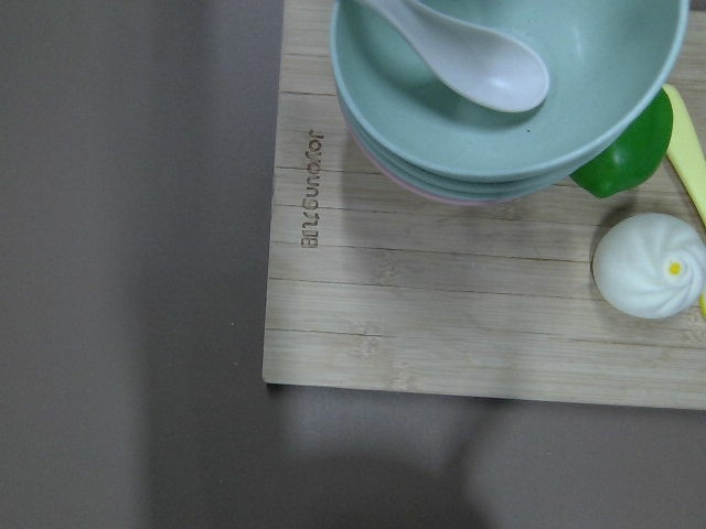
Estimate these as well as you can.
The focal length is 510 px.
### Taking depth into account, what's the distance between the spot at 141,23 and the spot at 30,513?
Approximately 321mm.

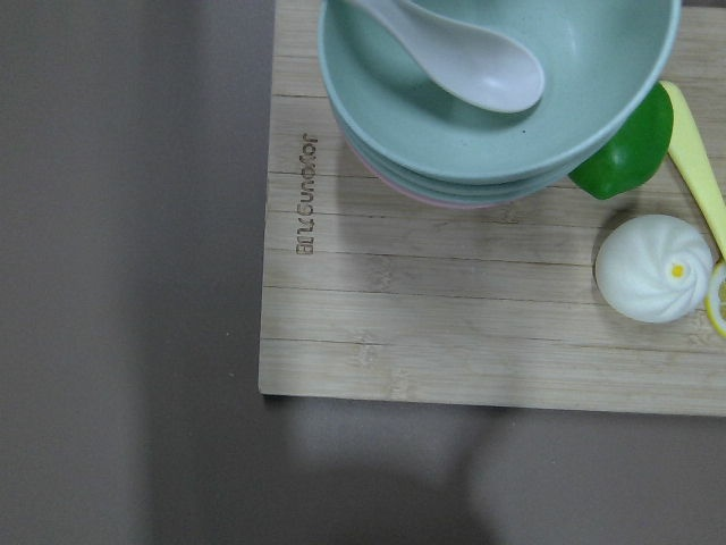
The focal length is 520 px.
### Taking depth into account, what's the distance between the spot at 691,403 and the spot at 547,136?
Approximately 197mm.

